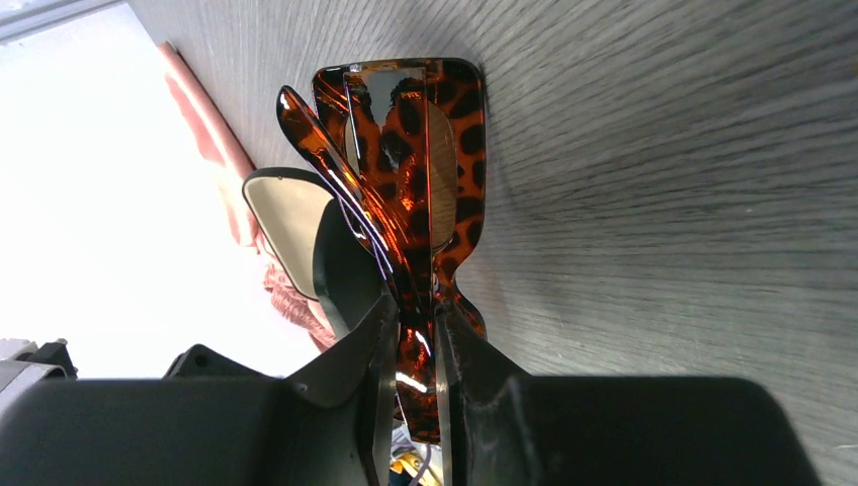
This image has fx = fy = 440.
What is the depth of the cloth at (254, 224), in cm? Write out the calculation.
Actual span ≈ 38.3 cm
Endpoints: (167, 42), (304, 328)
Apparent span = √((304 − 167)² + (328 − 42)²) = 317 px
Distance = focal length × actual span / apparent span = 440 × 38.3 / 317 = 53.2 cm
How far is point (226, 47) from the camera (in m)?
0.314
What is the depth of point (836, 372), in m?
0.074
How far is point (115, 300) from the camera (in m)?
0.757
